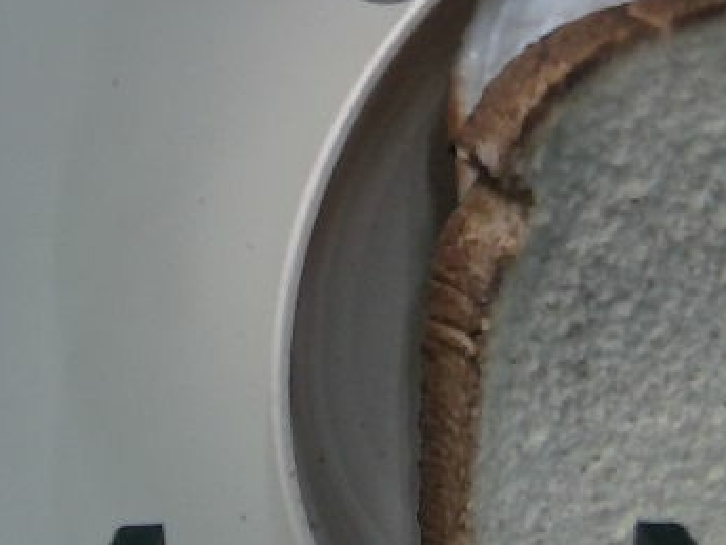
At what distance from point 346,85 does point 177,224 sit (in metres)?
0.045

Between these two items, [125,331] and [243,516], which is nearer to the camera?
[125,331]

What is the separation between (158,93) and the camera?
18.5 centimetres

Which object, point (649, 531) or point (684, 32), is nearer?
point (649, 531)

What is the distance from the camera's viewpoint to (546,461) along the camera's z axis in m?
0.196

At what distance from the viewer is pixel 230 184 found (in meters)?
0.195

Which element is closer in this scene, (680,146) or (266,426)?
(680,146)

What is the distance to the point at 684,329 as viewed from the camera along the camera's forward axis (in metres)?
0.201

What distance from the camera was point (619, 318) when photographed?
7.60 inches

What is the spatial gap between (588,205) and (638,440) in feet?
0.176

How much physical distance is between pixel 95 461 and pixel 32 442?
0.044 ft

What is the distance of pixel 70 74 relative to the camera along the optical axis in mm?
177

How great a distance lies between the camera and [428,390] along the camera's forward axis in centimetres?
19.0

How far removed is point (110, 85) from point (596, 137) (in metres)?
0.091

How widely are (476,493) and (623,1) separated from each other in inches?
3.90

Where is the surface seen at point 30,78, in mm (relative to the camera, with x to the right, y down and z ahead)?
(-61, -35, 174)

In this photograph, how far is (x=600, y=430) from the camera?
0.199m

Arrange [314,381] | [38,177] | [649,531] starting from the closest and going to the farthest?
1. [649,531]
2. [38,177]
3. [314,381]

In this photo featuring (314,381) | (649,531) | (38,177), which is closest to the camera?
(649,531)

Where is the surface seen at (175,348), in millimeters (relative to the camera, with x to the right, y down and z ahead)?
(-38, 15, 197)

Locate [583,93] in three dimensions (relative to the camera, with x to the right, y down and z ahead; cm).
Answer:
(4.0, -3.2, 17.7)

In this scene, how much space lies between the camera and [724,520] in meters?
0.222

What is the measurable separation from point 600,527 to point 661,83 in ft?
0.300
